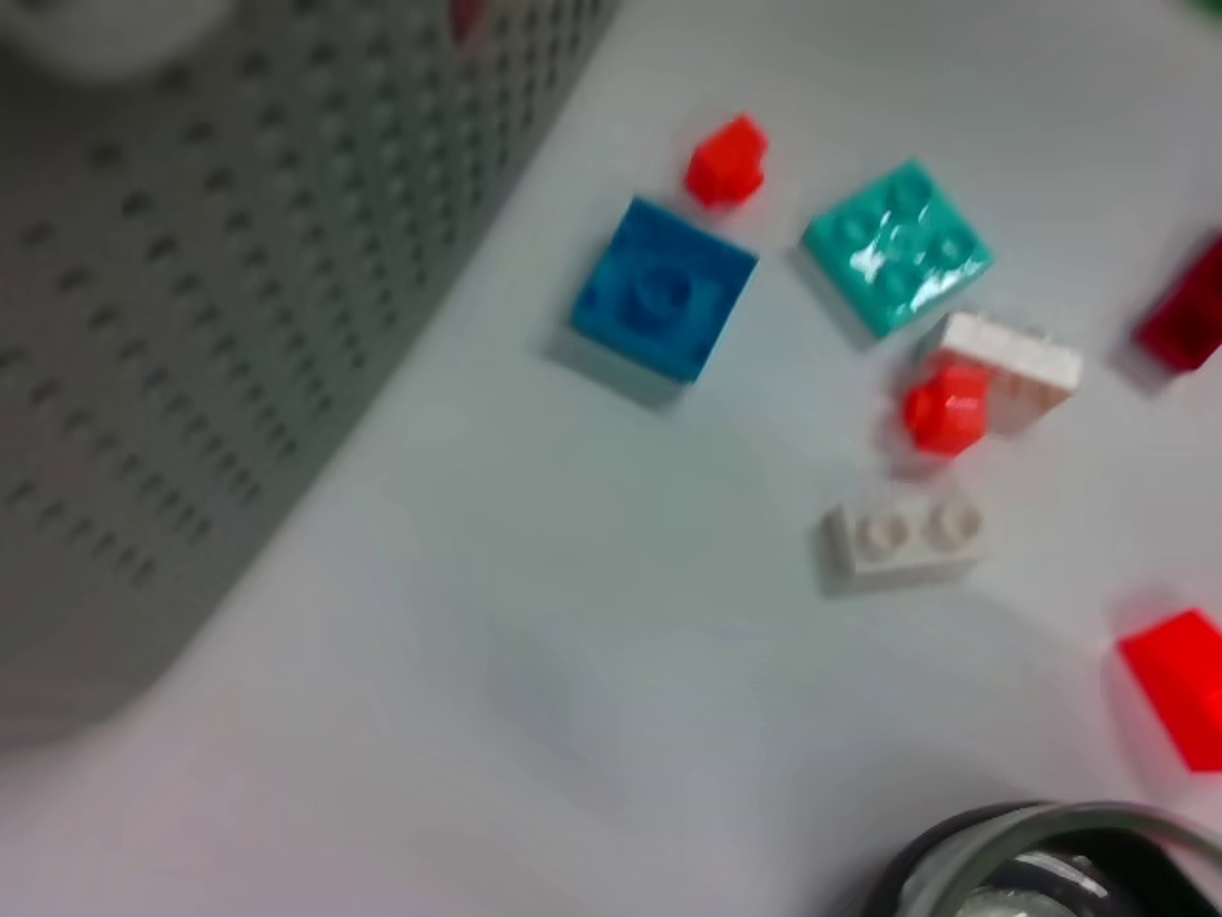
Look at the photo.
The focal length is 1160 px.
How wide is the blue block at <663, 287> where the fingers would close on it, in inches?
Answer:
~1.2in.
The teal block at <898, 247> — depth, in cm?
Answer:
~26.9cm.
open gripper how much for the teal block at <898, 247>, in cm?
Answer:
~3.3cm.
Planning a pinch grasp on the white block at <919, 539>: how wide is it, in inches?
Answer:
~0.7in.
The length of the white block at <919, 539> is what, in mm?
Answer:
~31mm.
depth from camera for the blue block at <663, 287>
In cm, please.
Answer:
~26.2cm.
